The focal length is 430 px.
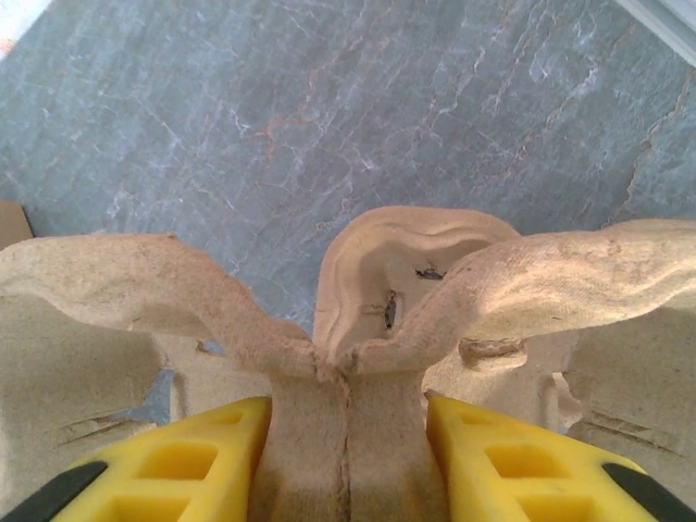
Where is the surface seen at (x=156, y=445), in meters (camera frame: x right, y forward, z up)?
(-0.032, 0.069, -0.031)

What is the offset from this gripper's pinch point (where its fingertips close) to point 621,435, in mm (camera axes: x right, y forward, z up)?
(70, 17, -11)

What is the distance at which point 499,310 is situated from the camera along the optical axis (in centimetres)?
8.5

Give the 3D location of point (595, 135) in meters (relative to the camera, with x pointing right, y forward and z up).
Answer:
(0.138, 0.240, 0.069)

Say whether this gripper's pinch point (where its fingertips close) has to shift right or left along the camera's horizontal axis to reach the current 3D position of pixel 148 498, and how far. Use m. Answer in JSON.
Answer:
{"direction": "left", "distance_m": 0.028}

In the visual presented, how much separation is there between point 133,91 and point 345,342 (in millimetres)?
286

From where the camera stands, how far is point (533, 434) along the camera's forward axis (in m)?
0.073

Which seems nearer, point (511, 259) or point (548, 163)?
point (511, 259)

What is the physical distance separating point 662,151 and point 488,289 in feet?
0.722

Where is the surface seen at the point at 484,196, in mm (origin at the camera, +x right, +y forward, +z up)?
(79, 255, 37)

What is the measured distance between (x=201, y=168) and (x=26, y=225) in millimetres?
181

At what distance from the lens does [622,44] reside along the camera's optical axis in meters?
0.240

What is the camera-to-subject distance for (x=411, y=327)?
7.3 centimetres

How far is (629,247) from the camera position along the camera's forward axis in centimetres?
7.6

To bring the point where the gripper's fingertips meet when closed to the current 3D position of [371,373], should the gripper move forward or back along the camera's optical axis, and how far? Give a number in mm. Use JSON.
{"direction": "back", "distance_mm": 22}

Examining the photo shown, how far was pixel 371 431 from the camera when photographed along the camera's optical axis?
0.070 metres

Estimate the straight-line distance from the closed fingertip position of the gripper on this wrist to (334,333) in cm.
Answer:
12.2

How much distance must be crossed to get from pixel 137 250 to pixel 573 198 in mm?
234

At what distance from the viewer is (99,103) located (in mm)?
361

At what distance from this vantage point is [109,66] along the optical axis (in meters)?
0.361

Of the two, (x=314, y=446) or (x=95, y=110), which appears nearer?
(x=314, y=446)

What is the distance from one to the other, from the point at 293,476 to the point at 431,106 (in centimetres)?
24.9

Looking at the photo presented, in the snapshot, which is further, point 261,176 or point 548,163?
point 261,176

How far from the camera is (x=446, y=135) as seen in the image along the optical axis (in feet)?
0.872

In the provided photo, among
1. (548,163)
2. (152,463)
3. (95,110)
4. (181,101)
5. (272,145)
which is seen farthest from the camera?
(95,110)

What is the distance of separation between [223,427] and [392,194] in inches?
8.49

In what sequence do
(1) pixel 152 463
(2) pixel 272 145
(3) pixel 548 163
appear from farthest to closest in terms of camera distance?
1. (2) pixel 272 145
2. (3) pixel 548 163
3. (1) pixel 152 463
